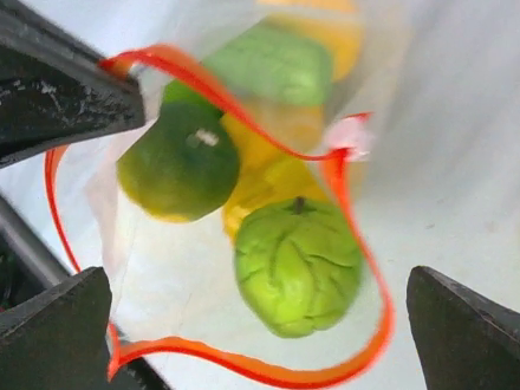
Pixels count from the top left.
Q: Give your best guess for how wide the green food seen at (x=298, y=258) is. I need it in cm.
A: 6.6 cm
